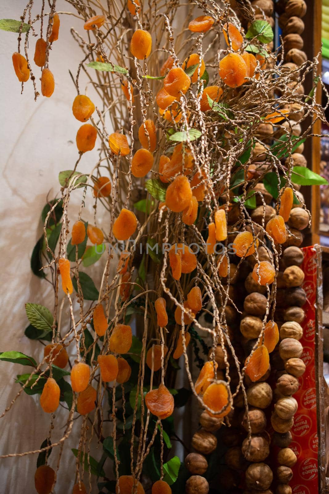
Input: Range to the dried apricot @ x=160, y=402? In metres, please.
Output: Approximately 0.689 m.
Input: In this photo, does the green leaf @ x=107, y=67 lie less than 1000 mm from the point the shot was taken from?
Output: Yes.
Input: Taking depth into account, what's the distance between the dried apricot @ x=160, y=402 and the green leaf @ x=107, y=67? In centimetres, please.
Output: Approximately 44.2 cm.
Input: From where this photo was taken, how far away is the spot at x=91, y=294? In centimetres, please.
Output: Approximately 97.3 cm.
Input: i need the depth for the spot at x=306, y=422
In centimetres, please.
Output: Approximately 87.9 cm.
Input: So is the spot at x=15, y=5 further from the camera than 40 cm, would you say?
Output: Yes.
